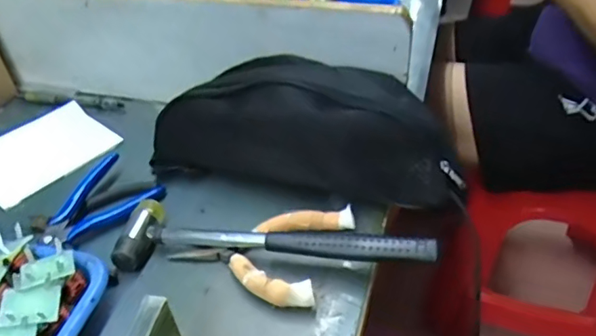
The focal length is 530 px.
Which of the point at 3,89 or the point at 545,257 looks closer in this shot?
the point at 3,89

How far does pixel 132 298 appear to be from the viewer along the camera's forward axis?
40.1cm

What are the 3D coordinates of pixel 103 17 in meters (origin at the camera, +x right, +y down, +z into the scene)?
(-0.209, -0.161, 0.568)

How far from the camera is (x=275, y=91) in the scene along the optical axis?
17.27 inches

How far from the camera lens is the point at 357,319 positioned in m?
0.38

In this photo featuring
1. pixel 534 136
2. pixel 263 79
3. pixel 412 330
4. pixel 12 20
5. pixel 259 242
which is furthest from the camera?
pixel 412 330

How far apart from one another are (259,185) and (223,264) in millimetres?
86

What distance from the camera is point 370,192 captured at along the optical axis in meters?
0.43

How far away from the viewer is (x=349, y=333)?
364 mm

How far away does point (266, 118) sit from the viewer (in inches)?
17.14

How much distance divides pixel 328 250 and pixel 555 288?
1.21 m

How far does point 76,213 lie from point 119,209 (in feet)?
0.14

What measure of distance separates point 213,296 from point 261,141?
0.426 feet

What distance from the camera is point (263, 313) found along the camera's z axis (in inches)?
15.05

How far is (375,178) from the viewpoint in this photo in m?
0.43

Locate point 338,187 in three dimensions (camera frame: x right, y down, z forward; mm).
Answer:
(34, 16, 441)

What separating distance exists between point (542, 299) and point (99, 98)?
49.56 inches

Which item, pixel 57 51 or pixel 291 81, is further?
pixel 57 51

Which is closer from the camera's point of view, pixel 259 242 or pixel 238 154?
pixel 259 242

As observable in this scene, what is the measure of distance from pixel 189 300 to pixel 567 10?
629mm

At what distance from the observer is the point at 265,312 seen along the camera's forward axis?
38.2cm

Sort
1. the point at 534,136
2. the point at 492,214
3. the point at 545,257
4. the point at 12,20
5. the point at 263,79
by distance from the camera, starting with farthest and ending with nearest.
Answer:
the point at 545,257, the point at 492,214, the point at 534,136, the point at 12,20, the point at 263,79

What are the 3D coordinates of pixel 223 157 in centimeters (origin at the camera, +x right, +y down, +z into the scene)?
(-6.6, -0.9, 46.4)
